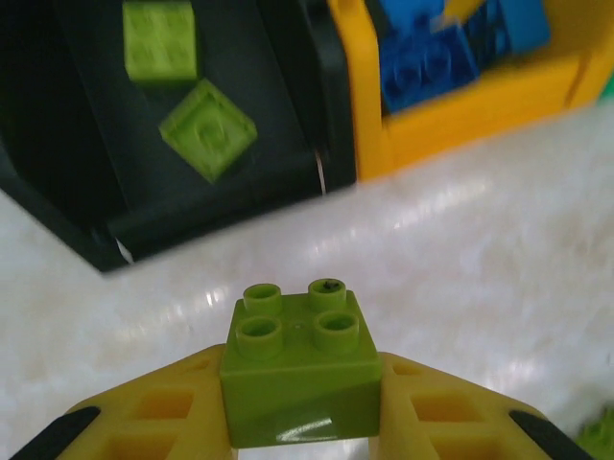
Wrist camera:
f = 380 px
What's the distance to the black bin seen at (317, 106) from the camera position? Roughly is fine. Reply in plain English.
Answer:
15 centimetres, roughly.
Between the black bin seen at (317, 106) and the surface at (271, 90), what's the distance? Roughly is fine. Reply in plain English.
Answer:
They're about 6 centimetres apart.
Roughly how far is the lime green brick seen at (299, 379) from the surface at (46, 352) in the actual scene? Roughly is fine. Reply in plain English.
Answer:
About 18 centimetres apart.
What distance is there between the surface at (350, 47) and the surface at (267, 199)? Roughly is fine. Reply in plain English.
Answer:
Best guess: 7 centimetres.
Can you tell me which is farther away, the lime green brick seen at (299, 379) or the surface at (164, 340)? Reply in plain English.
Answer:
The surface at (164, 340) is further away.
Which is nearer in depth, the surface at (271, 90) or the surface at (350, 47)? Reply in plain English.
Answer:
The surface at (350, 47), it seems.
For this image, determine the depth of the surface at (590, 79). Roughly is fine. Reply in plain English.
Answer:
It's about 16 centimetres away.
